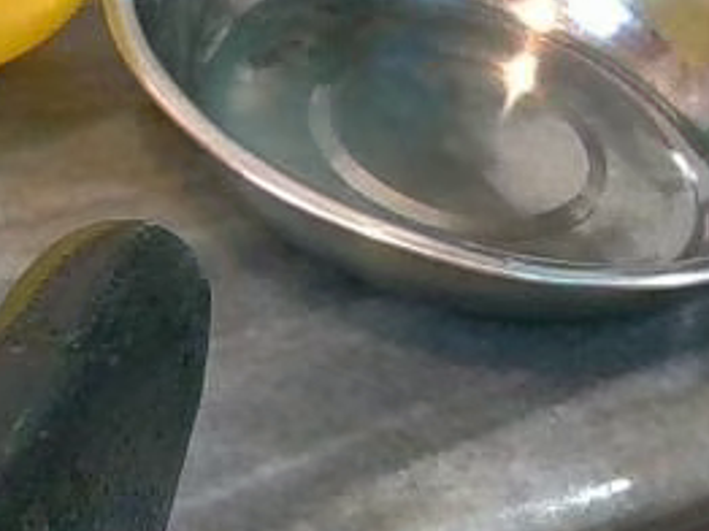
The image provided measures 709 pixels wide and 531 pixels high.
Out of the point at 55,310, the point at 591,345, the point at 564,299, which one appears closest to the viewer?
the point at 55,310

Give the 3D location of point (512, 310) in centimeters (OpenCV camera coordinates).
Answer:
(2.9, 0.8, 20.0)

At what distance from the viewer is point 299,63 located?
0.830ft

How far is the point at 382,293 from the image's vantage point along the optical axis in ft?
0.704

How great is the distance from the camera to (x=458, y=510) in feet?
0.601

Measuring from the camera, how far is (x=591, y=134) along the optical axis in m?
0.263

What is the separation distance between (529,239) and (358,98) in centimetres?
5.2

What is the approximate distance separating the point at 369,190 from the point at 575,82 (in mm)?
72

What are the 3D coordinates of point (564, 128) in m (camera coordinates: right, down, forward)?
(0.051, -0.033, 0.263)

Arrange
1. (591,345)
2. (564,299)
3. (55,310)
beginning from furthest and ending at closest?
(591,345), (564,299), (55,310)

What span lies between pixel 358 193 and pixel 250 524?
0.083m

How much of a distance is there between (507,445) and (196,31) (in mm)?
114

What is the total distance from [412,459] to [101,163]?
88 millimetres

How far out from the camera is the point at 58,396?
0.073 metres

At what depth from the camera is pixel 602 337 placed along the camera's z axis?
0.714ft

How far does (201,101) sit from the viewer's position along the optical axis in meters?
0.234

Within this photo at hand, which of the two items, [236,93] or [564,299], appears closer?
[564,299]

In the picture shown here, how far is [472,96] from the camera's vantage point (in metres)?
0.264

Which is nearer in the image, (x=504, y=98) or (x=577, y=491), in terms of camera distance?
(x=577, y=491)

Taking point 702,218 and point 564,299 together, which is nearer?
point 564,299

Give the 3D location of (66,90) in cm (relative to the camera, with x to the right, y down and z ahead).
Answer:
(-6.0, -3.7, 23.7)

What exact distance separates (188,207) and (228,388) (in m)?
0.044

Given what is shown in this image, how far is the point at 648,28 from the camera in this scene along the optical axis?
0.913ft
